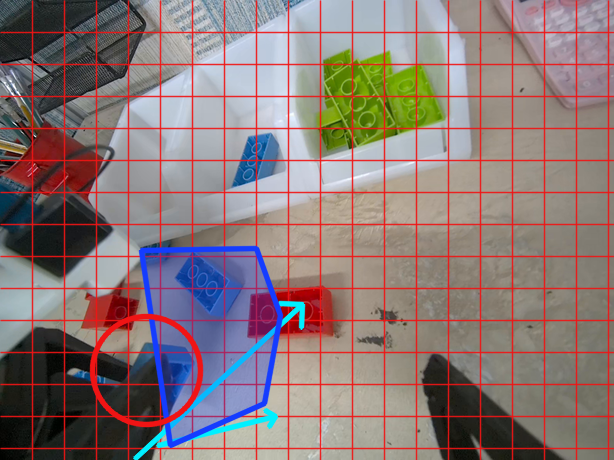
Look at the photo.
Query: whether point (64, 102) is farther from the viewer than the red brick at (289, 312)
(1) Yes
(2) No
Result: 1
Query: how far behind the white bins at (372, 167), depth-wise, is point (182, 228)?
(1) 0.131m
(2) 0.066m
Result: 2
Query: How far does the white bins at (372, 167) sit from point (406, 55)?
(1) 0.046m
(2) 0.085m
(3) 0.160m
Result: 3
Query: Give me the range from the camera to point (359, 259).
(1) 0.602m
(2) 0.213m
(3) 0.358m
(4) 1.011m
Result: 2
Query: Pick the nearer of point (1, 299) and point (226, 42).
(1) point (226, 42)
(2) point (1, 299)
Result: 2
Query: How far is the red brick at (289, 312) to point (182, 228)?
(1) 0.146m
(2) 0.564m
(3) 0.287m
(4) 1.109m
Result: 1
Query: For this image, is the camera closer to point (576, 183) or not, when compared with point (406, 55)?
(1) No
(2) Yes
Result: 2
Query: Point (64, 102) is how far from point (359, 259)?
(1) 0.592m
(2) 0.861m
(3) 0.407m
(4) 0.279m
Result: 1
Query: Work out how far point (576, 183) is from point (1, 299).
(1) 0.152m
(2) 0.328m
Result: 2
